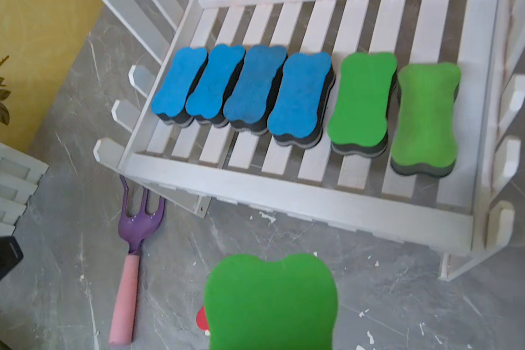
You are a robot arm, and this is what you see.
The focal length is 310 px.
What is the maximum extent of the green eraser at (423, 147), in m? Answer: Probably 0.070 m.
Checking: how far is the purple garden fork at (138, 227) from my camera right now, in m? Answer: I'd estimate 0.438 m.
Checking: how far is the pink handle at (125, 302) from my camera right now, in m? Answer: Maybe 0.392 m.
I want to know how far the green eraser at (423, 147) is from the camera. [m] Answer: The camera is 0.194 m from the green eraser at (423, 147).
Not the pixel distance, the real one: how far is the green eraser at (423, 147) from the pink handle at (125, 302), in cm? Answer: Looks like 37.1 cm.
